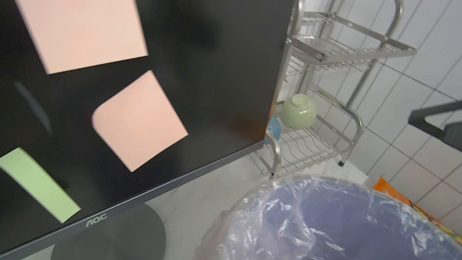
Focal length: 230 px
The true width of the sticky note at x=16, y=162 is one inch.
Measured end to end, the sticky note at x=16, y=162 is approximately three inches.
